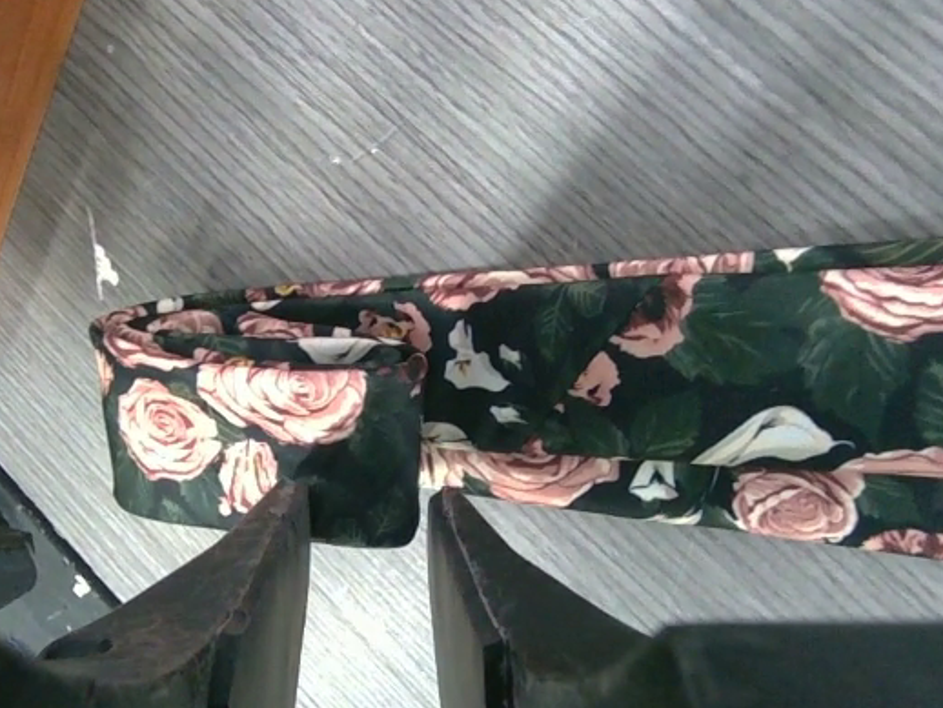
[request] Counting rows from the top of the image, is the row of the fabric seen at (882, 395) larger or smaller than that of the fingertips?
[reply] Smaller
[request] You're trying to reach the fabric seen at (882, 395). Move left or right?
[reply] Right
